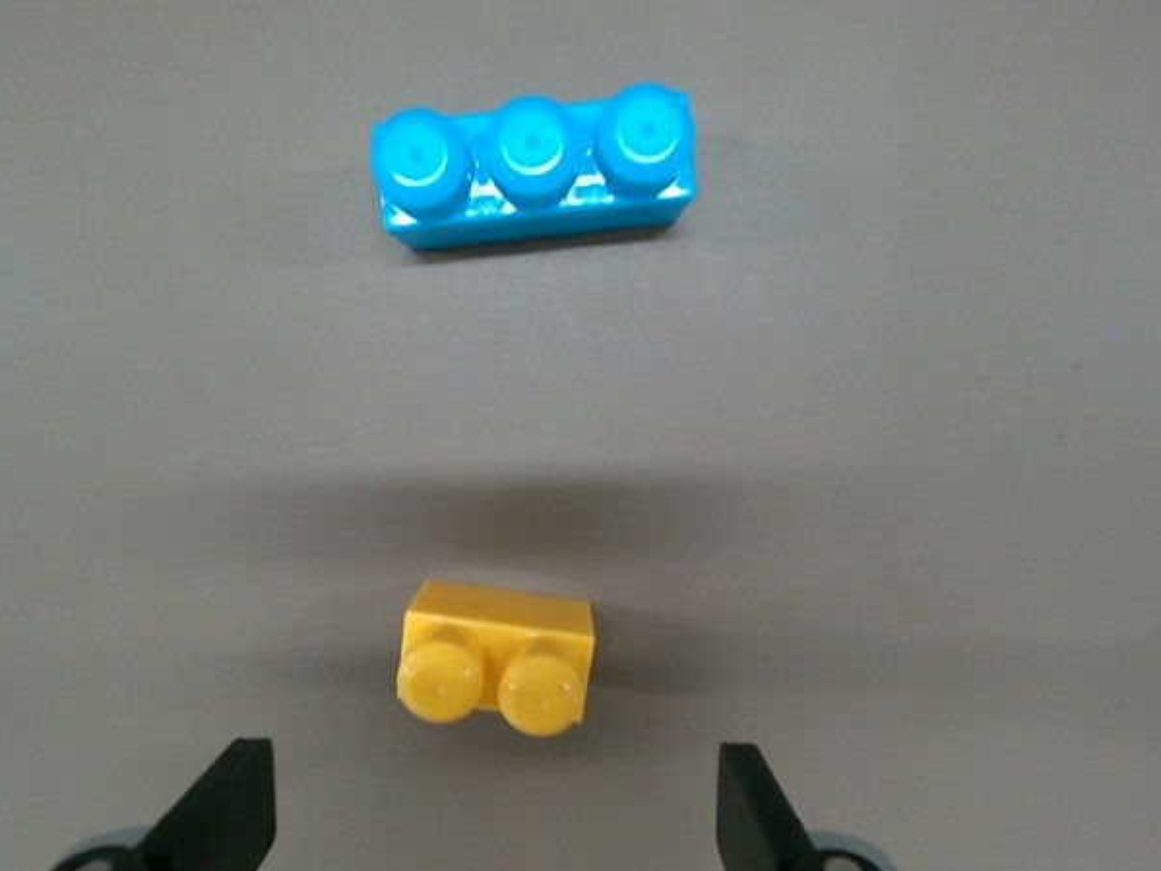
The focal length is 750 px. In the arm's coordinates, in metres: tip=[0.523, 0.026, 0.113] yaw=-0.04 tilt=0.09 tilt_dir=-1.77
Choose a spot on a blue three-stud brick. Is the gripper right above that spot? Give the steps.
Blue three-stud brick: at (537, 165)
Spot straight below the gripper: (519, 613)
Error right in the picture ≈ 0.010 m
Error up in the picture ≈ 0.137 m
Picture right, in the arm's axes = (cos(yaw), sin(yaw)) = (cos(-0.04), sin(-0.04)) = (0.999, -0.040)
Picture up, in the arm's axes = (-sin(yaw), cos(yaw)) = (0.040, 0.999)
Move = error right * picture right + error up * picture up = 0.010 * (0.999, -0.040) + 0.137 * (0.040, 0.999) = (0.015, 0.136) m
Goal = tip + move = (0.523, 0.026) + (0.015, 0.136) = (0.538, 0.162) m
Length of the move = sqrt(0.015^2 + 0.136^2) = 0.137 m
Lined up (within 0.02 m)? 0.137 >= 0.02, so no
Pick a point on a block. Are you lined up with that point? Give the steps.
Block: at (504, 650)
Spot straight below the gripper: (519, 613)
Error right in the picture ≈ -0.005 m
Error up in the picture ≈ -0.010 m
Picture right, in the arm's axes = (cos(yaw), sin(yaw)) = (cos(-0.04), sin(-0.04)) = (0.999, -0.040)
Picture up, in the arm's axes = (-sin(yaw), cos(yaw)) = (0.040, 0.999)
Move = error right * picture right + error up * picture up = -0.005 * (0.999, -0.040) + (-0.010) * (0.040, 0.999) = (-0.005, -0.010) m
Goal = tip + move = (0.523, 0.026) + (-0.005, -0.010) = (0.518, 0.016) m
Length of the move = sqrt((-0.005)^2 + (-0.010)^2) = 0.011 m
Lined up (within 0.02 m)? 0.011 < 0.02, so yes
